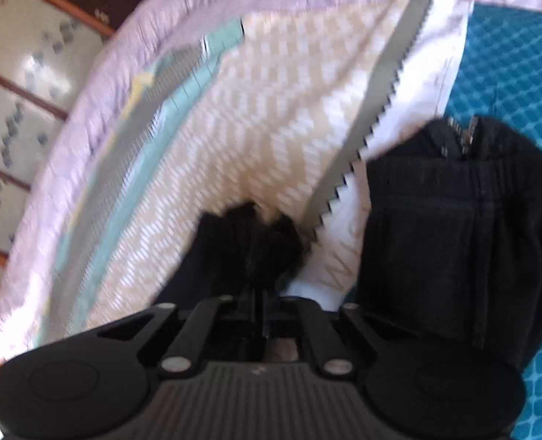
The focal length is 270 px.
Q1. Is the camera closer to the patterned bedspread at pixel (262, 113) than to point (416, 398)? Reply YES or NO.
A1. NO

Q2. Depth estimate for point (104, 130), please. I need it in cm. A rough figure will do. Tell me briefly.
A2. The depth of point (104, 130) is 76 cm.

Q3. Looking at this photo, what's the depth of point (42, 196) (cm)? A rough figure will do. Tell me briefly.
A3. From the lens, point (42, 196) is about 78 cm away.

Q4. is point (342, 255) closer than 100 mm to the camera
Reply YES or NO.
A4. NO

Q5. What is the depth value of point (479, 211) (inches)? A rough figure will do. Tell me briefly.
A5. Along the camera's viewing axis, point (479, 211) is 4 in out.

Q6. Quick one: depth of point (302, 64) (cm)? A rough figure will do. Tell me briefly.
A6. In camera coordinates, point (302, 64) has a depth of 23 cm.

